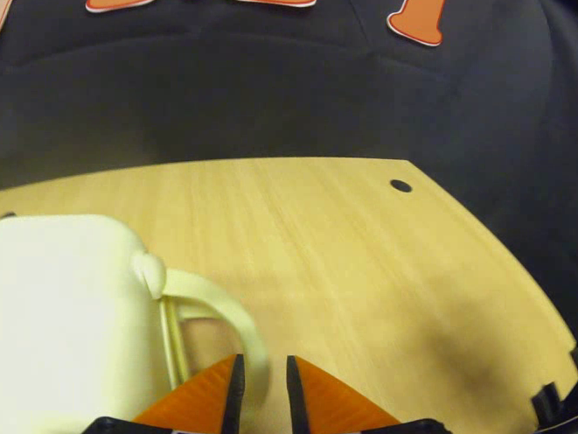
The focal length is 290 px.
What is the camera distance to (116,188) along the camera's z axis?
433mm

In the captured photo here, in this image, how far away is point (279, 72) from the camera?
448mm

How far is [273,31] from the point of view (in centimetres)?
37.4

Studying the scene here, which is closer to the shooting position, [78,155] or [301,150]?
[78,155]

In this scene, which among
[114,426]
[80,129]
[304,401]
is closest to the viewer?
[114,426]

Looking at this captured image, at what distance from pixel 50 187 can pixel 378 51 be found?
0.73 m

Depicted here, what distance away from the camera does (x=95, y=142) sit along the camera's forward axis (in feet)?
1.33

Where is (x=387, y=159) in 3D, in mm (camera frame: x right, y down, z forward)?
(266, -177, 707)

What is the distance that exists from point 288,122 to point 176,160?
24.1cm

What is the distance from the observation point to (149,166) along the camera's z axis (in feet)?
1.64

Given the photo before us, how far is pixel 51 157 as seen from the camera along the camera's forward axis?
382mm

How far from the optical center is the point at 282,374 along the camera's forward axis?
0.24 m

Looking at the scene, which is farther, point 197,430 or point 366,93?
point 366,93

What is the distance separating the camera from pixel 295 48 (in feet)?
1.36

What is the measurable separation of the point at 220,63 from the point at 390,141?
1.470 ft

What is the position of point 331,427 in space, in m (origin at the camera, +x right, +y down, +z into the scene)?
(0.017, 0.081, 0.069)

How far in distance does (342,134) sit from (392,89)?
16.9cm

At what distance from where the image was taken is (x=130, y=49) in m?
0.31

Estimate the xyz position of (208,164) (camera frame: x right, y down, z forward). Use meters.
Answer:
(-0.159, -0.121, 0.536)

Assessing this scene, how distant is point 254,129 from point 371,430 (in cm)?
55.0

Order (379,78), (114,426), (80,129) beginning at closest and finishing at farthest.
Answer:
(114,426), (80,129), (379,78)

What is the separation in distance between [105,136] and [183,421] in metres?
0.51

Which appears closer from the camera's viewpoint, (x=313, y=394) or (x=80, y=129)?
(x=313, y=394)
